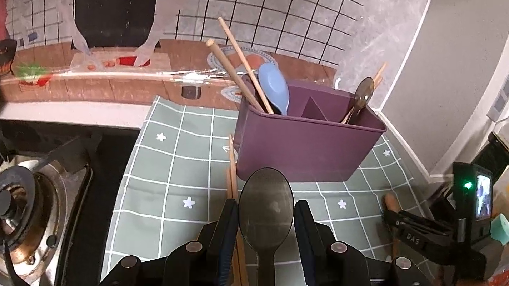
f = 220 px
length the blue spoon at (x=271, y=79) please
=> 65 millimeters
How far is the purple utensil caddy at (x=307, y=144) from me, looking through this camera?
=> 247 millimeters
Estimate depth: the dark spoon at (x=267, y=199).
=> 119 millimeters
